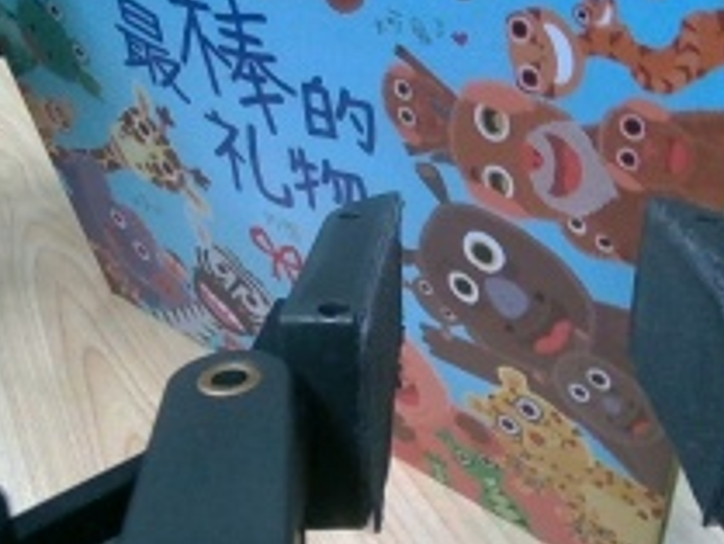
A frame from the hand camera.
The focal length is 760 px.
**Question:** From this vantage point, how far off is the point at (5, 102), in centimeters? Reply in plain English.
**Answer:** In this image, the depth of the point at (5, 102) is roughly 54.7 cm.

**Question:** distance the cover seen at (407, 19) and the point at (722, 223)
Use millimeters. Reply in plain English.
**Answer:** Straight-line distance, the cover seen at (407, 19) to the point at (722, 223): 87 mm.

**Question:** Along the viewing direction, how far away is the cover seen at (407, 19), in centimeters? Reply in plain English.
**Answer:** The cover seen at (407, 19) sits 15.5 cm from the camera.

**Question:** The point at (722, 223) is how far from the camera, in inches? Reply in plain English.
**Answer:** The point at (722, 223) lies at roughly 3.6 in from the camera.

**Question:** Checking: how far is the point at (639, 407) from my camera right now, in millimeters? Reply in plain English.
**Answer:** The estimated depth of the point at (639, 407) from the camera is 177 mm.

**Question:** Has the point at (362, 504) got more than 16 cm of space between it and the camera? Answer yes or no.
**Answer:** No

